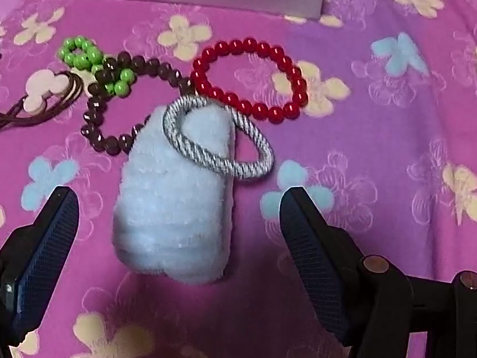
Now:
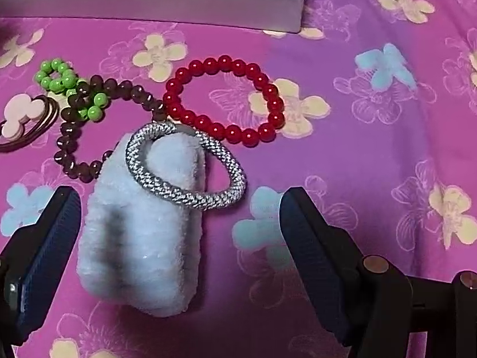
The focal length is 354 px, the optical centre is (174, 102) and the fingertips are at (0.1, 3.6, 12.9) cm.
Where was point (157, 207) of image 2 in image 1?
[195, 174]
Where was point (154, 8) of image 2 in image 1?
out of view
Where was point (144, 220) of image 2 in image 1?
[183, 187]
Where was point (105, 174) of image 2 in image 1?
[140, 144]
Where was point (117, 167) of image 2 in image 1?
[153, 136]
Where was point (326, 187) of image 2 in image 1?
[347, 163]
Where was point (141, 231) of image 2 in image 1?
[180, 197]
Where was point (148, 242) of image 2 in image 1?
[187, 208]
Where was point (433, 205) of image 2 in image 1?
[446, 180]
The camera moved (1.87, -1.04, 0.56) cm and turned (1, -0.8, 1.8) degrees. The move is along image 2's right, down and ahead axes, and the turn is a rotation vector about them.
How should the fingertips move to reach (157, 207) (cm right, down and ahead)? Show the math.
Same point in image 1: (195, 174)
Lens distortion: small
Corrected for the turn = (195, 174) rotated by (-1, 0.8, -1.8) degrees = (202, 180)
Parallax in x = 202 - 157 = 45 px
Pixels from centre = 202 - 174 = 28 px
Depth = (focal length * move right - pixels from centre * move ahead) / parallax = (354 * 1.87 - 28 * 0.56) / 45 = (661.98 - 15.68) / 45 = 646.3 / 45 = 14.4 cm
Right of the camera = (x - centre x) * depth / focal length = (157 - 174) * 14.4 / 354 = -0.7 cm
Down from the camera = (y - centre y) * depth / focal length = (207 - 102) * 14.4 / 354 = 4.3 cm
From the fingertips = (right, down, depth) - fingertips = (-0.7, 4.3, 14.4) - (0.1, 3.6, 12.9) = (-0.8, 0.7, 1.5) cm
Between the fingers? maybe
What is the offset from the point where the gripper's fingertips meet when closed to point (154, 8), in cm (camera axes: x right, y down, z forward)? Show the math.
Same point in image 1: out of view, so can't triangulate
Estimated depth ≈ 24.3 cm
Right of the camera ≈ -1.3 cm
Down from the camera ≈ -6.6 cm
From the fingertips = (right, down, depth) - fingertips = (-1.3, -6.6, 24.3) - (0.1, 3.6, 12.9) = (-1.4, -10.2, 11.4) cm
Between the fingers? no
